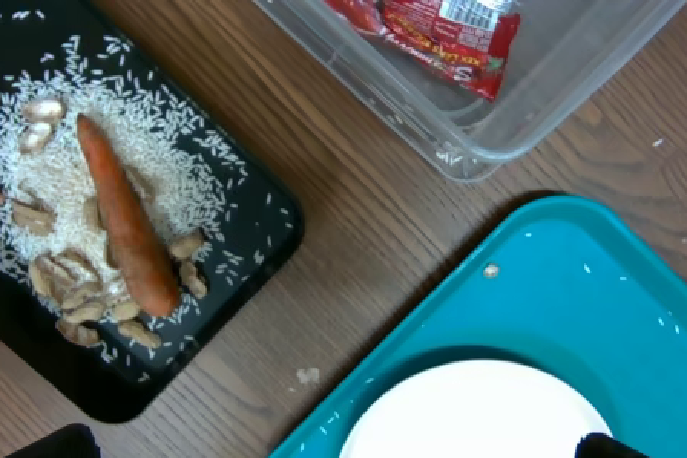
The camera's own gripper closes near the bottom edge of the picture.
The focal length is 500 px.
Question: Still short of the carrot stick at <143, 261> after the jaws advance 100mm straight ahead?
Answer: Yes

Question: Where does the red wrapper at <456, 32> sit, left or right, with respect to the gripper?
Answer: Confirmed: right.

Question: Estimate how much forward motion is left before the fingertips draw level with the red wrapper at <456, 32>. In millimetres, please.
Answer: I'd say 234mm.

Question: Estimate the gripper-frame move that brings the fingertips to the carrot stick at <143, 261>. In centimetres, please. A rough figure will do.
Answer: It's 12cm to the left, 5cm down and 20cm forward.

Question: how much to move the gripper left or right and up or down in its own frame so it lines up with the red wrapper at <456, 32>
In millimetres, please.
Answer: The sideways and vertical offset from the gripper's axis to the red wrapper at <456, 32> is 65mm to the right and 73mm up.

